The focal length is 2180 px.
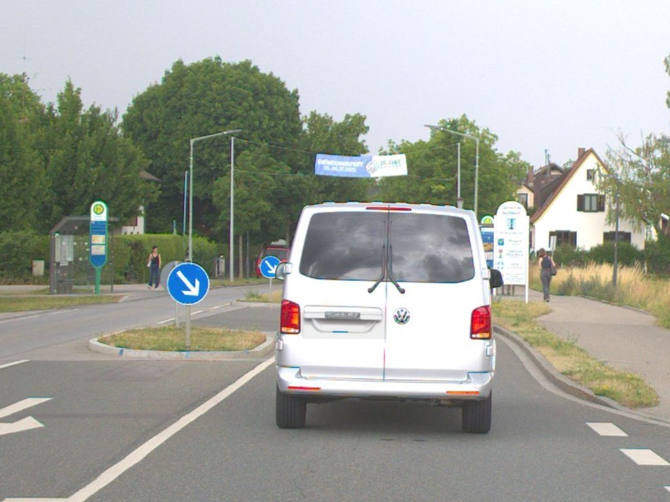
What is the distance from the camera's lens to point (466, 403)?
1809 cm

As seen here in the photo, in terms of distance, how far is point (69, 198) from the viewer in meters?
75.5

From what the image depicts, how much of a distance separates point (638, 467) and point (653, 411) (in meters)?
6.30

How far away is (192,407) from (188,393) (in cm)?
192

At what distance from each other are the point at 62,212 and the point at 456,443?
5952cm

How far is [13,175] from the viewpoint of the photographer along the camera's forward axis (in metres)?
59.3

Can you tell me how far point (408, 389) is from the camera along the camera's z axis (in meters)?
17.7

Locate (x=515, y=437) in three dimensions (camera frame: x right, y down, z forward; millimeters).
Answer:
(1536, 1583, 18569)

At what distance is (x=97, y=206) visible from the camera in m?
76.0

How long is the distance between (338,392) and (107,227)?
59.9 m

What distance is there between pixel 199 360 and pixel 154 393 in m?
6.67

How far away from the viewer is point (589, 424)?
20.3 meters

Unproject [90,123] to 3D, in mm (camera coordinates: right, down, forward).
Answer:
(-8450, -4367, 75978)

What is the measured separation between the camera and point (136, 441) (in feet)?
57.4

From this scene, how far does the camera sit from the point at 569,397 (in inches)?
954

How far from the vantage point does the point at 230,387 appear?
23.9 m

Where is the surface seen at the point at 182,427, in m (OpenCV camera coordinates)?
(-1.29, 1.49, 18.52)
